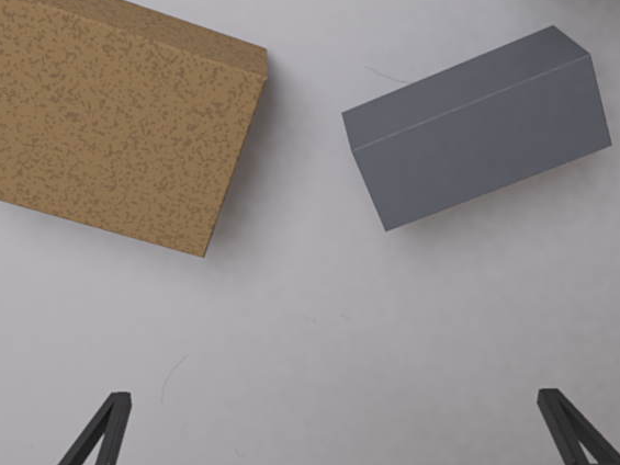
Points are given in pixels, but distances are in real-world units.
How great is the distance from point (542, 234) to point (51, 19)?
0.587 ft

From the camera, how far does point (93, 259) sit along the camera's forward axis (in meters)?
0.273

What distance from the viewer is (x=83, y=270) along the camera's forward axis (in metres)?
0.275

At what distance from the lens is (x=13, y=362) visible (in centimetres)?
29.4

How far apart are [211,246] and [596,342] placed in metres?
0.154

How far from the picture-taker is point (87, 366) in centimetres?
29.7

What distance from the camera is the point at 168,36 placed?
0.214 metres

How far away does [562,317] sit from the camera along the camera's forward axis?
29.7 centimetres

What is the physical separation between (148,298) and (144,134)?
84 mm

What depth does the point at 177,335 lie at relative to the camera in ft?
0.957

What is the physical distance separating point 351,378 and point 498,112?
13.1 centimetres

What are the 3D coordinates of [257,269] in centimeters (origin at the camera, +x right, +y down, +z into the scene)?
(-1.9, 1.3, 27.9)

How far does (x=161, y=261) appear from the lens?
0.275m

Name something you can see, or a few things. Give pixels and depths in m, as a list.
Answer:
- block [477, 126]: 0.223 m
- box [99, 109]: 0.214 m

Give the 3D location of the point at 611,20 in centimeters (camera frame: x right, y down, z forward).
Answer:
(9.3, -6.6, 24.2)
